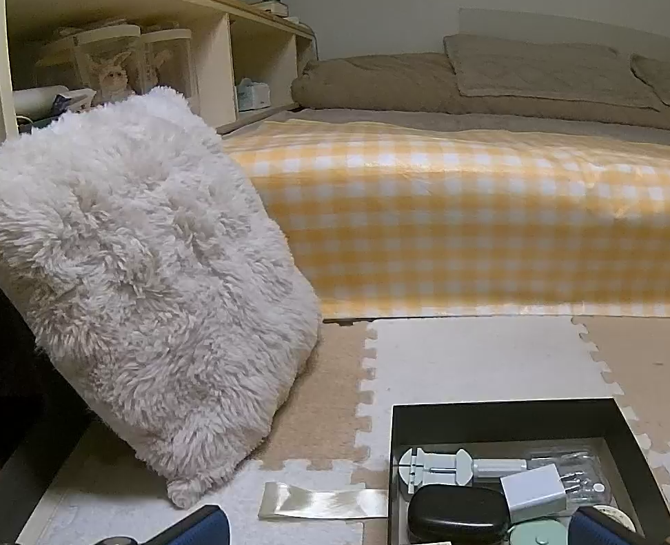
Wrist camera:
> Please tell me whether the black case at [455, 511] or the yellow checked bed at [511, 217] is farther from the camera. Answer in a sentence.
It's the yellow checked bed.
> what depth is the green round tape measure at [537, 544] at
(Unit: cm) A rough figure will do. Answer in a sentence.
The depth is 32cm.
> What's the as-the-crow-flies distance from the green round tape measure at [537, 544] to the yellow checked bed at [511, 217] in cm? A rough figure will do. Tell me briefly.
approx 41cm
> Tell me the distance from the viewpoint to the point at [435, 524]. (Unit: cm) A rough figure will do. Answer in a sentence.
It's about 34cm away.
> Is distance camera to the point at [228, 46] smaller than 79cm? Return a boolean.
false
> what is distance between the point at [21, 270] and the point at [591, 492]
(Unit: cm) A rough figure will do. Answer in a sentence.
That's roughly 49cm.
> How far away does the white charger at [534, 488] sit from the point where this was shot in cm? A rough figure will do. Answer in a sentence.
It's about 34cm away.
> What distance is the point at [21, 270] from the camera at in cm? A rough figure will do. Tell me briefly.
Looks like 34cm.
